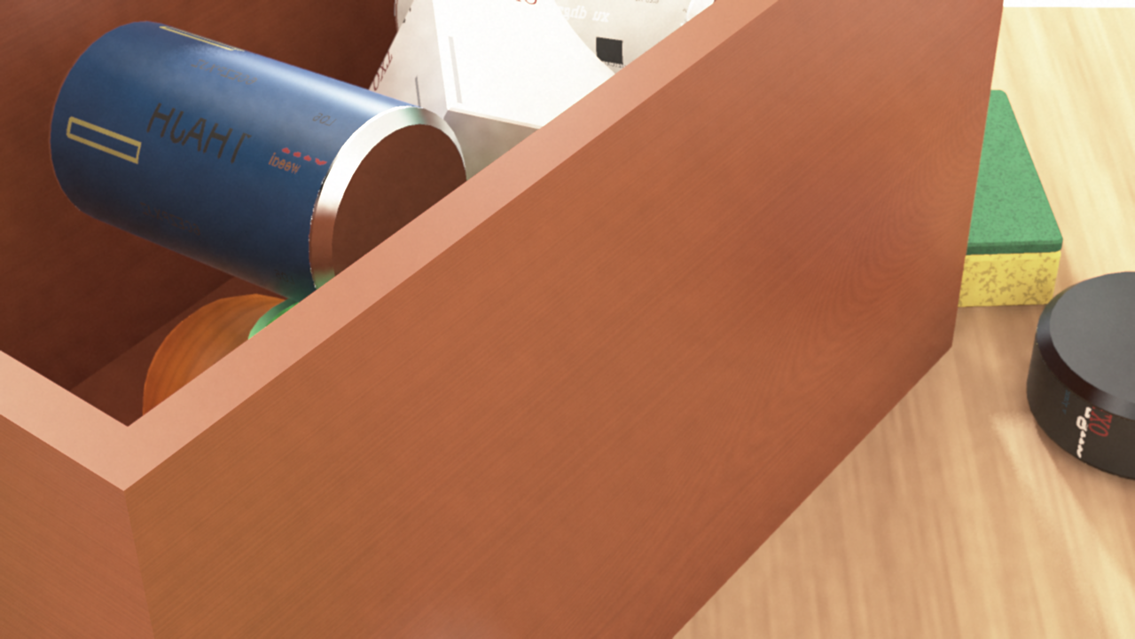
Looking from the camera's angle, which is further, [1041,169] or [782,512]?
[1041,169]

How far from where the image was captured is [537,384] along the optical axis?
510mm

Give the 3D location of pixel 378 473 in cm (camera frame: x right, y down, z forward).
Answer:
(-4.4, 3.6, 46.5)

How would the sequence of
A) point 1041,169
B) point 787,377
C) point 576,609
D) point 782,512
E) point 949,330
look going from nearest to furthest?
point 576,609
point 787,377
point 782,512
point 949,330
point 1041,169

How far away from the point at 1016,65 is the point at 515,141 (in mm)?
366

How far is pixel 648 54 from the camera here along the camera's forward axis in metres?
0.51

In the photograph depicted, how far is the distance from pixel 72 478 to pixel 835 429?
0.35 meters

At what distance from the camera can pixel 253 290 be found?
78.7cm

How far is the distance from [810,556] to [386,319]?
27.8 cm

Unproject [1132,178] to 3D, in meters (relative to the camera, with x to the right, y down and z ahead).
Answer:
(0.240, -0.060, 0.846)

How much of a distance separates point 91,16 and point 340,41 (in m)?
0.13

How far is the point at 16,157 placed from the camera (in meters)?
0.67

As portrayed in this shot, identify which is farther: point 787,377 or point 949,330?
point 949,330

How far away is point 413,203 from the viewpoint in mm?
580

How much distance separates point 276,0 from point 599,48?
0.15 meters

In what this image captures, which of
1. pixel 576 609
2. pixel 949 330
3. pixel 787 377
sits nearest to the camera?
pixel 576 609

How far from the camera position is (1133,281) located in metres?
0.74

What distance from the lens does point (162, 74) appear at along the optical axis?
59.9 centimetres

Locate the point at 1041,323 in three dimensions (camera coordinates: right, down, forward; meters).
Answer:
(0.172, 0.001, 0.722)

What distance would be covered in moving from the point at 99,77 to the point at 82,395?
17.1cm

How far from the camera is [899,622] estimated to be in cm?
65.5

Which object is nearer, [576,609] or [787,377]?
[576,609]

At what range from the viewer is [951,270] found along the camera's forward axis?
72.8 cm
